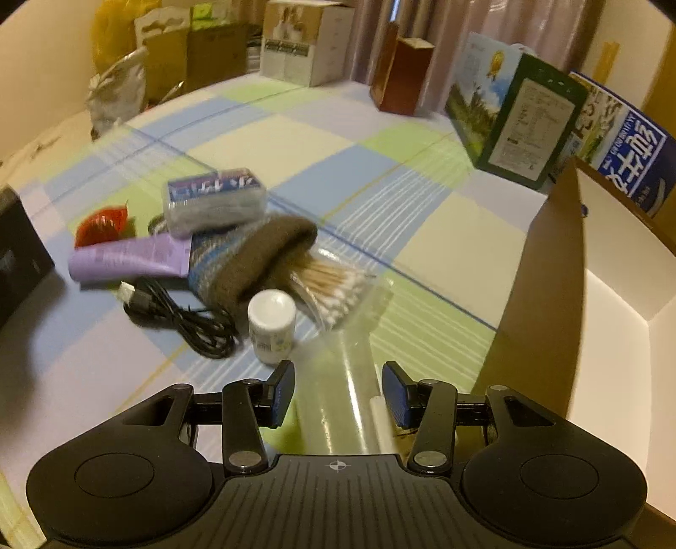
How far away from the viewer does the spot at (217, 284) sit?
Answer: 19.2 cm
Locate the white bottle and estimate the distance from the camera (centimetres).
Answer: (270, 325), 16.4 cm
Estimate depth: the spot at (594, 366).
Answer: 22.9 cm
At which pixel can you see the purple tube, and how far away, in centimetres?
Answer: (126, 257), 19.9 cm
